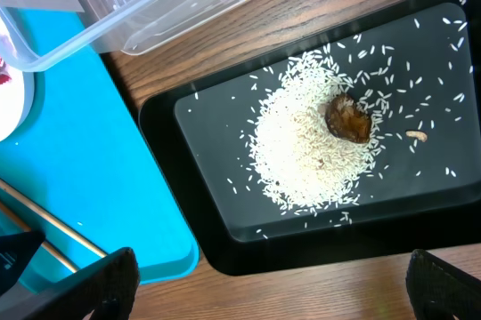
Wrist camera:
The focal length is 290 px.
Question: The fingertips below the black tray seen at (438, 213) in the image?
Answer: Yes

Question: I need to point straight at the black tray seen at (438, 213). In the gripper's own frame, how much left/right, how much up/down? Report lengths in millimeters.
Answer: 150 mm to the right; 81 mm down

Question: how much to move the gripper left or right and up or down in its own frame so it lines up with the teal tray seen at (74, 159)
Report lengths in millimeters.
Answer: 220 mm to the left; 62 mm down

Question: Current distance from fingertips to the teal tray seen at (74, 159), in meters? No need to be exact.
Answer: About 0.32 m

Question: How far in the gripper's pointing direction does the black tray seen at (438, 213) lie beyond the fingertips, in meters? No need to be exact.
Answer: About 0.14 m

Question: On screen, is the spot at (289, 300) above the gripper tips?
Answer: No

